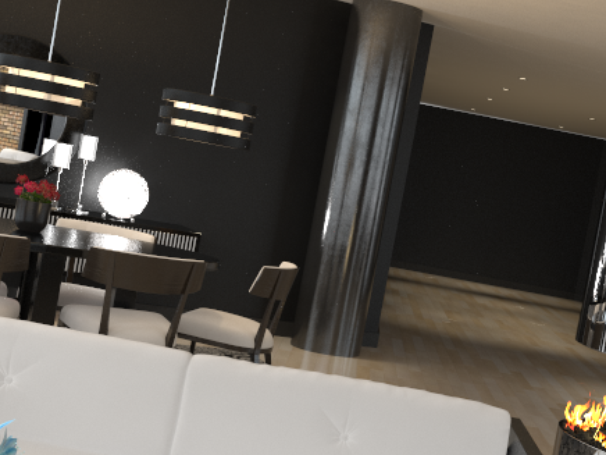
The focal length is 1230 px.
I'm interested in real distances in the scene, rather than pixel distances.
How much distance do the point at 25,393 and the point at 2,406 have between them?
0.07m

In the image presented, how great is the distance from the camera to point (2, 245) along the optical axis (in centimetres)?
611

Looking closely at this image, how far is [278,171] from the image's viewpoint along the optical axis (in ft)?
32.4

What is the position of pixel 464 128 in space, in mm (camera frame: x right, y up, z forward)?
(2665, 1630, 20118)

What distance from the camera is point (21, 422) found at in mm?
3598

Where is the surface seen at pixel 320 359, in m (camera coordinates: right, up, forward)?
(0.13, -0.98, 9.15)

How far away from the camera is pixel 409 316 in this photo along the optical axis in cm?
1317

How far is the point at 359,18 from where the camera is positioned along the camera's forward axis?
30.8 ft

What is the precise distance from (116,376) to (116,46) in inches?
240

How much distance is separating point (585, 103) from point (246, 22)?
19.9 feet

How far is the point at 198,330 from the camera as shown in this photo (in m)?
7.04

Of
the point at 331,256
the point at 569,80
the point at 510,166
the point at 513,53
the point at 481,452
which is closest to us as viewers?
the point at 481,452

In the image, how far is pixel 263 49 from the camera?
9725 millimetres

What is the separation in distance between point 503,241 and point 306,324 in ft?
36.7

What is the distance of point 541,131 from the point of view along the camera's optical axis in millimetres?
20055

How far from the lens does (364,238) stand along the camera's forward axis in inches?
371

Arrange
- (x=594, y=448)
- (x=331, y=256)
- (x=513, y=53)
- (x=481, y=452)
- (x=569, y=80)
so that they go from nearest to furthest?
(x=481, y=452) < (x=594, y=448) < (x=331, y=256) < (x=513, y=53) < (x=569, y=80)

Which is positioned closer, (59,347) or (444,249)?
(59,347)

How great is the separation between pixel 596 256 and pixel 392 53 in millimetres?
4716

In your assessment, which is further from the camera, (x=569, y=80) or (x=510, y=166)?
(x=510, y=166)

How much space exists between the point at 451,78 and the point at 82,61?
21.0 feet

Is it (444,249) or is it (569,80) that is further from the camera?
(444,249)

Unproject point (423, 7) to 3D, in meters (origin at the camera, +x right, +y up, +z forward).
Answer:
(0.92, 1.67, 9.34)
